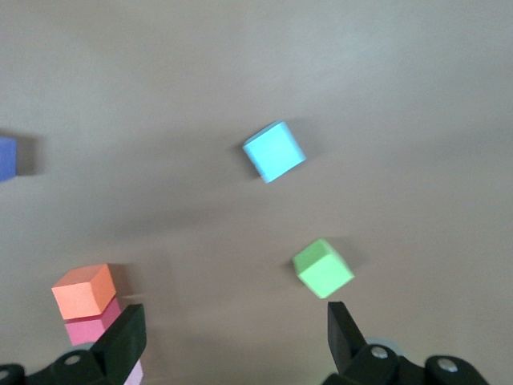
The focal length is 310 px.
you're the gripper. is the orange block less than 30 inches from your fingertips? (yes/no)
Yes
